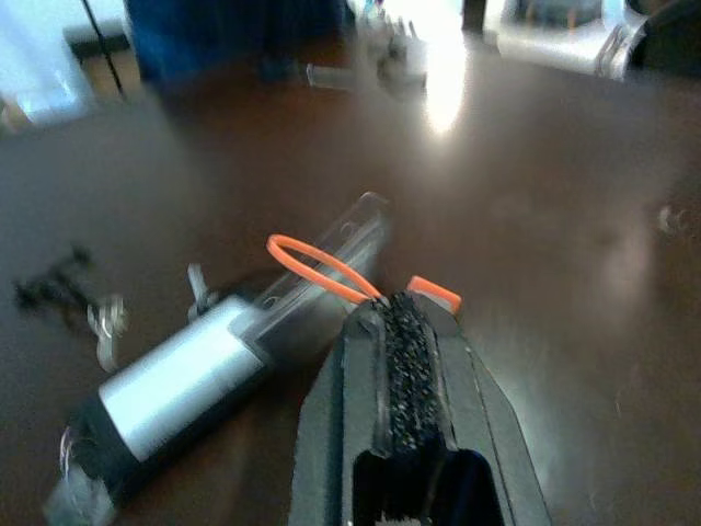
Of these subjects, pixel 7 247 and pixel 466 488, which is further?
pixel 7 247

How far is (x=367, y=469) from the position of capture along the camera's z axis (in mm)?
67

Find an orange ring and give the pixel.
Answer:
(318, 269)

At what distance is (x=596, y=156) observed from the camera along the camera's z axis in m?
0.334

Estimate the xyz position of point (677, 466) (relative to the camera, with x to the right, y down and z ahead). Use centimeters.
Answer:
(11.7, 7.5, 16.0)

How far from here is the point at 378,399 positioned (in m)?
0.073

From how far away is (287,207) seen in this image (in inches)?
11.90

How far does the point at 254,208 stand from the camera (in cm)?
30.3

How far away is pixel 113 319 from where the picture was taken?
0.752 ft

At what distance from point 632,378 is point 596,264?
75mm

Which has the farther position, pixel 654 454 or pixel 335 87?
pixel 335 87

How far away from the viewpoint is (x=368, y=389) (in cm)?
7.5

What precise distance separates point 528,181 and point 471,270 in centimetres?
10.8

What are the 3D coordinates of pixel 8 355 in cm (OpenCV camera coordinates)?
(-16.7, 4.7, 21.5)

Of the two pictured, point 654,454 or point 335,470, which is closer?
point 335,470

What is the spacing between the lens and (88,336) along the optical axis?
221 mm

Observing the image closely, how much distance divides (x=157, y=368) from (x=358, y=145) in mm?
243

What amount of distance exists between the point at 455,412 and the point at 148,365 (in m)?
0.169
